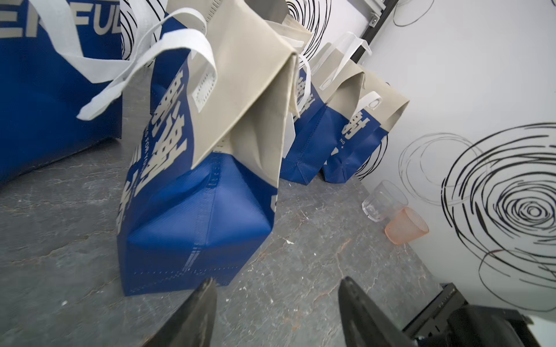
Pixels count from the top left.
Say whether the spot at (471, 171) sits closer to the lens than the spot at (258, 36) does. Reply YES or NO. NO
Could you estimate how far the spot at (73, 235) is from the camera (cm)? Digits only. 21.8
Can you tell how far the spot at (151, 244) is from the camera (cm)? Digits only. 14.8
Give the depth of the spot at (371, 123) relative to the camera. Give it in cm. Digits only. 48.1
